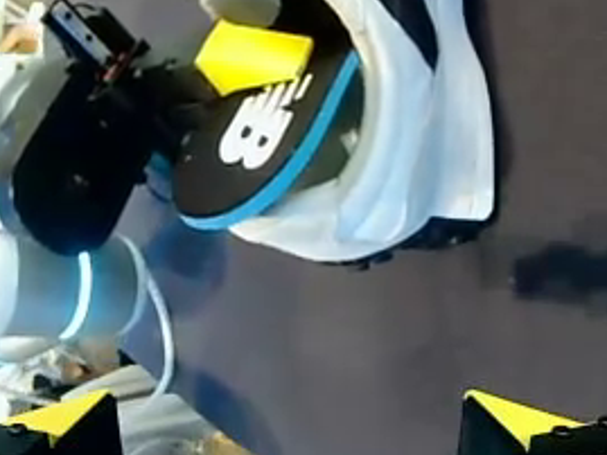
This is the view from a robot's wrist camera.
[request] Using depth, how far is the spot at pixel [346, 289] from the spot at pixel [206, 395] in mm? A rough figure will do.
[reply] approx. 259 mm
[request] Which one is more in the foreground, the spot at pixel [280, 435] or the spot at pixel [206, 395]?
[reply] the spot at pixel [280, 435]
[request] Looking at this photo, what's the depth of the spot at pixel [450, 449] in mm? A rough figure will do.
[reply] approx. 264 mm
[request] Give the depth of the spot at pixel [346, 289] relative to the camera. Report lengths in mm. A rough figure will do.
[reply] approx. 307 mm
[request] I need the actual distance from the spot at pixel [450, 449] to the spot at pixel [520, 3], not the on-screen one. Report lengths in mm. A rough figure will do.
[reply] approx. 256 mm
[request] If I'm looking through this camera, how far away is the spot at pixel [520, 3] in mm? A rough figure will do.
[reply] approx. 191 mm
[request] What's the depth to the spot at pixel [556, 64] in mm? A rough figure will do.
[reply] approx. 186 mm
